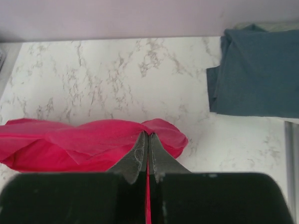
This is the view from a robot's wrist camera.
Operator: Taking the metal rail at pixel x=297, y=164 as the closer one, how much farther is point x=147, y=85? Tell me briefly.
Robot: Estimated 5.3 in.
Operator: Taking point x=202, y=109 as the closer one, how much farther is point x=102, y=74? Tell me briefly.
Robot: Estimated 4.3 in.
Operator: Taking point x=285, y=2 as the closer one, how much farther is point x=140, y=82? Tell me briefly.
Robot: Estimated 5.9 in.
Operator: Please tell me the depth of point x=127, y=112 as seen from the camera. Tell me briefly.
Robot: It's roughly 21.9 in from the lens.
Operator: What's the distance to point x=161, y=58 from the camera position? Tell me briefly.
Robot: I'd say 22.9 in.
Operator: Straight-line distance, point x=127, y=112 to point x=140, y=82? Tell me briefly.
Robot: roughly 3.9 in
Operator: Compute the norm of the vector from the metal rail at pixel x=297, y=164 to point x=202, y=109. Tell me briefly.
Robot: Roughly 9.6 in.
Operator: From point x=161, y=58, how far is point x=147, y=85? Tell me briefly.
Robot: The distance is about 3.7 in.
